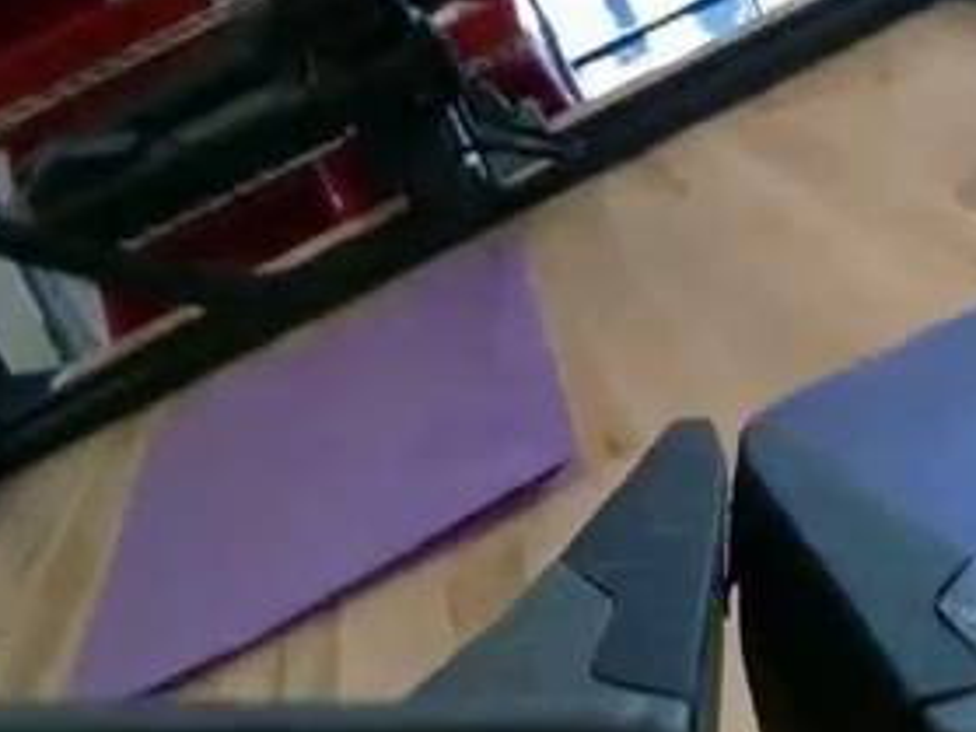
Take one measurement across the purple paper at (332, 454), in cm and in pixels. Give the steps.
Physical size ≈ 24.0 cm
Edge pixels: (106, 584), (544, 334)
Apparent size = √((544 − 106)² + (584 − 334)²) = 504 px
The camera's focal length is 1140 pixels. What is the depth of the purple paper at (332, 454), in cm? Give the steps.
Distance from the camera = focal length × physical size ÷ apparent size = 1140 × 24.0 ÷ 504 = 54.3 cm
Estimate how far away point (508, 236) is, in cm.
72.7
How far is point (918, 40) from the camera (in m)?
0.709
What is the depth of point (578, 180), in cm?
75.8
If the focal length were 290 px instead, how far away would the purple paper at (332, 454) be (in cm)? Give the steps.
Distance from the camera = focal length × physical size ÷ apparent size = 290 × 24.0 ÷ 504 = 13.8 cm
